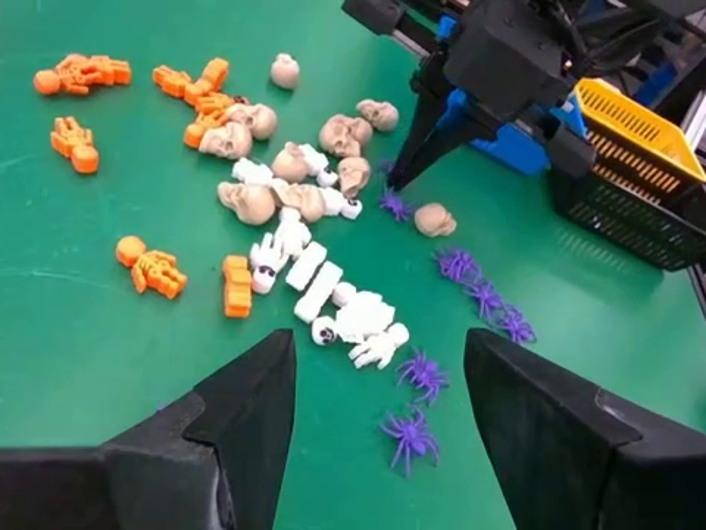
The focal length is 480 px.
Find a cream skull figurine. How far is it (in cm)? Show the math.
Location: (255, 117)
Opposite edges: (236, 104), (273, 131)
Size in the image = sqrt((273 - 236)^2 + (131 - 104)^2) = 46 px
Real size: about 2.8 cm
Depth = focal length * real size / size in the image = 480 * 2.8 / 46 = 29.2 cm
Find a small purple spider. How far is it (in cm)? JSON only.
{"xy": [409, 432], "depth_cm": 22.4}
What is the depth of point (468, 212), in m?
0.377
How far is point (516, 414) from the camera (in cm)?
8.0
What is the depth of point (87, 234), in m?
0.218
